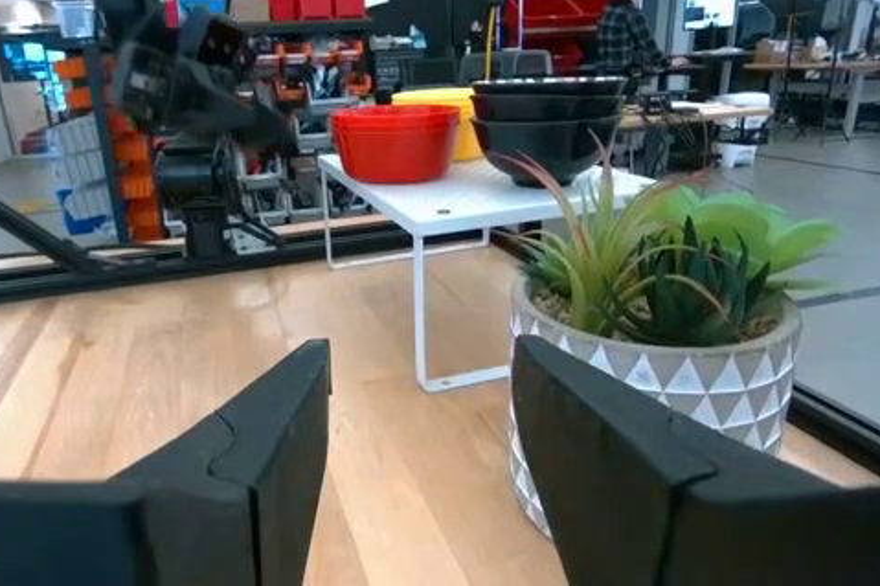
Q1. how much further forward from the jaw tips to the bowl near column 496, row 107
[inches]
A1. 14.2 inches

Q2. how much further forward from the jaw tips to the potted plant
[inches]
A2. 5.5 inches

Q3. Lateral offset direction of the bowl near column 496, row 107 relative to the TCP: left or right?
A3. Right

Q4. In the gripper's own coordinates, how far up or down is the bowl near column 496, row 107 from its approach axis, in inches?
A4. Up by 0.2 inches

